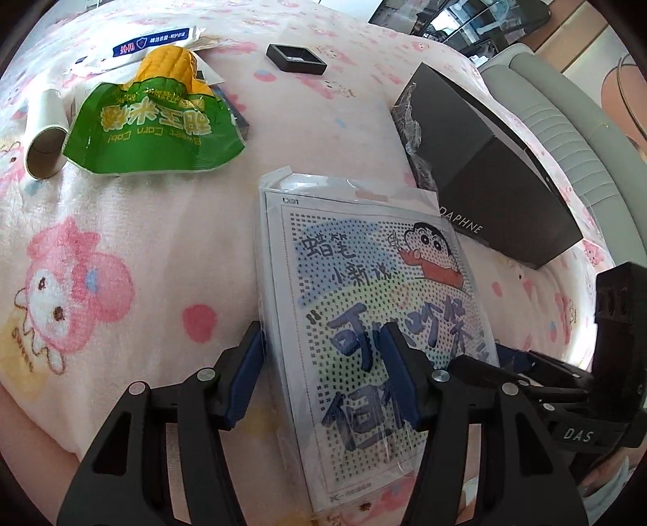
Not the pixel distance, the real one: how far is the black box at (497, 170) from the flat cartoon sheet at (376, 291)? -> About 6.6 in.
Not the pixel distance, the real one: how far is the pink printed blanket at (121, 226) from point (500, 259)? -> About 15.0 in.
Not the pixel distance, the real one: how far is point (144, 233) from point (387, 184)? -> About 7.2 in.
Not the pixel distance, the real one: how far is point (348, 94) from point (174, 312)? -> About 12.4 in.
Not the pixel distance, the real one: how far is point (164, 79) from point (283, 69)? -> About 8.2 in.
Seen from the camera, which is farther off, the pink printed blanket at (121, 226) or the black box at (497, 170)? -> The black box.
